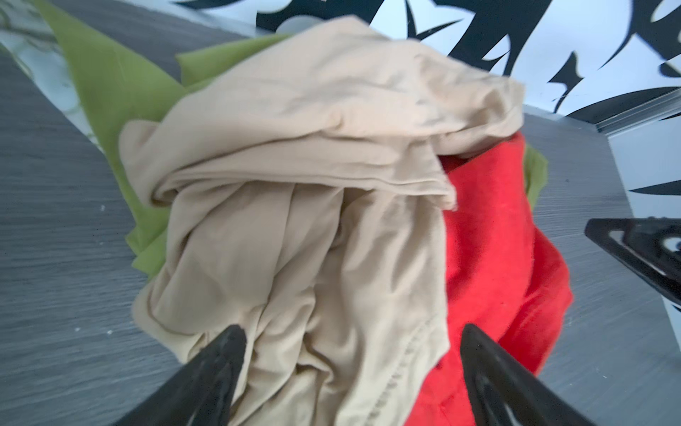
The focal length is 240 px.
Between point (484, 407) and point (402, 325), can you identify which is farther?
point (402, 325)

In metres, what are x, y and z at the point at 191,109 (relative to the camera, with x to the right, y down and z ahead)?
(-0.077, -0.043, 0.117)

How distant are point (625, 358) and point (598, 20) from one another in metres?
0.463

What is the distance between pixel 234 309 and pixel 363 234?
0.266 ft

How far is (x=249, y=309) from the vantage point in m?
0.124

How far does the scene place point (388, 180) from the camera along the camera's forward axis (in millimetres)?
148

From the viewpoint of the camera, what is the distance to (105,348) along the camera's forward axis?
143mm

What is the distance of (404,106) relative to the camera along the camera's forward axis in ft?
0.552

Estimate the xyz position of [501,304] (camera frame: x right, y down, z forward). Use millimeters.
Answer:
(108, 66, 168)

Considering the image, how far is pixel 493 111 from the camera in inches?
7.25

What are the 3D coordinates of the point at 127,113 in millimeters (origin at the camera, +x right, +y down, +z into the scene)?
(-116, -45, 125)

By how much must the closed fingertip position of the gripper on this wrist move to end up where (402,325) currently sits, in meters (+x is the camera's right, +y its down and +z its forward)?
(0.033, 0.016, 0.046)

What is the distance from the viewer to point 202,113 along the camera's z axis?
0.117m

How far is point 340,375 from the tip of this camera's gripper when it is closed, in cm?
5.1

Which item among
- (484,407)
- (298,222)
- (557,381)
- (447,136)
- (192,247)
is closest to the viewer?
(484,407)

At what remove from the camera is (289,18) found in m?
0.265

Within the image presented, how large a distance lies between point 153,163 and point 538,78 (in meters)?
0.525

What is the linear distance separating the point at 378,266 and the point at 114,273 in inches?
6.67

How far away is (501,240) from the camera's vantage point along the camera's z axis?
6.38 inches

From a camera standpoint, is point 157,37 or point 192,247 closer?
point 192,247

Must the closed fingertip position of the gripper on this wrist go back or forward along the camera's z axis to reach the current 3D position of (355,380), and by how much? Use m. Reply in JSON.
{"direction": "forward", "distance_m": 0.030}

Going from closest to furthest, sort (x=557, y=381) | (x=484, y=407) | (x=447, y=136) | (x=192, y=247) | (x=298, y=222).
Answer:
1. (x=484, y=407)
2. (x=192, y=247)
3. (x=298, y=222)
4. (x=447, y=136)
5. (x=557, y=381)

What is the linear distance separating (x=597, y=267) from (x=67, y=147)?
662 mm

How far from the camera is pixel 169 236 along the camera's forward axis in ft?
0.358

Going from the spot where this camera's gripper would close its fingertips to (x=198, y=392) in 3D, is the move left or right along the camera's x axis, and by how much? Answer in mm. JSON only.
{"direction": "left", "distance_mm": 44}

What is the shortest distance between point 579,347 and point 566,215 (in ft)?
0.609

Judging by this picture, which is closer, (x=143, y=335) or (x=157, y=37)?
(x=143, y=335)
